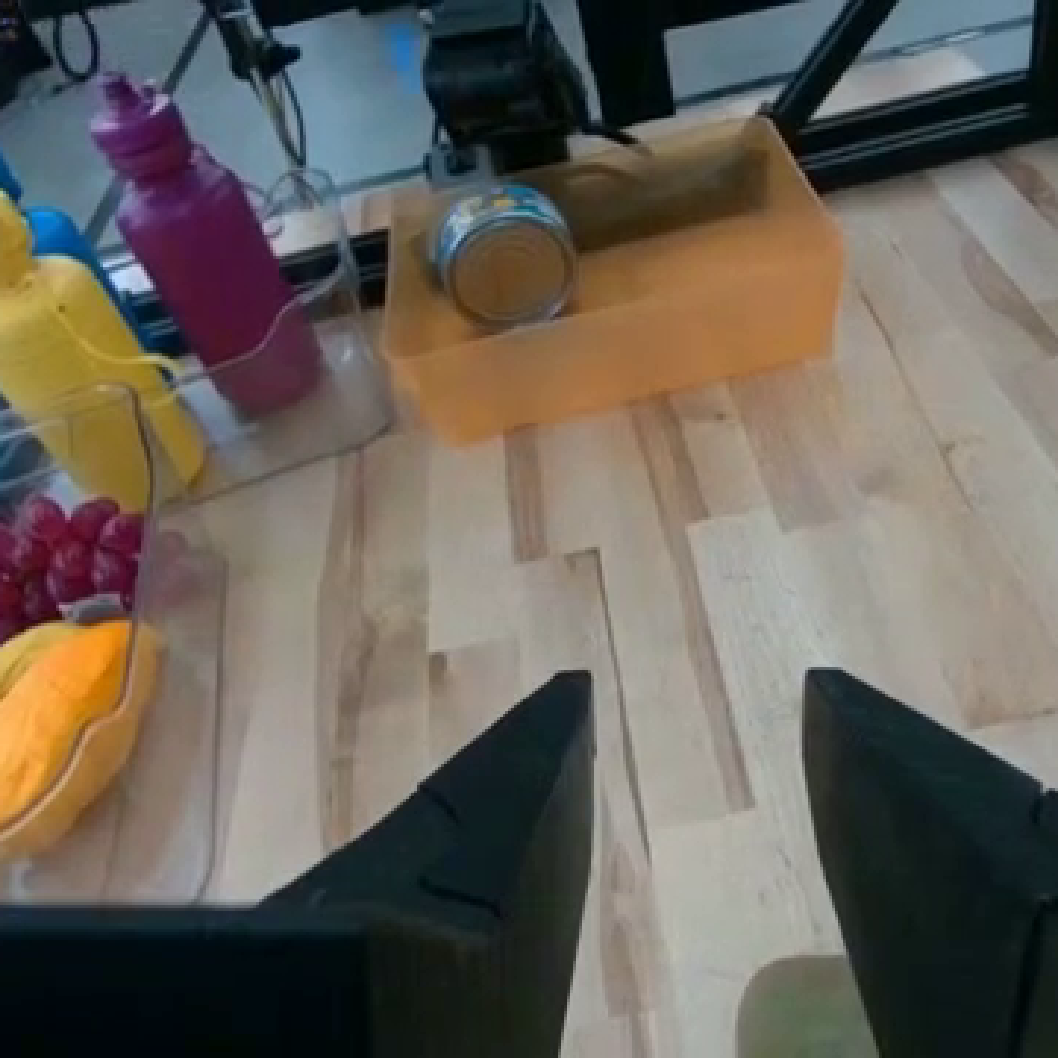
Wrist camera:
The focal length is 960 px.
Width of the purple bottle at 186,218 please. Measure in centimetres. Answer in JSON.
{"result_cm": 6.9}
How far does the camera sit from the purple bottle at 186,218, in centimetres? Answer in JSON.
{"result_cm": 51.8}
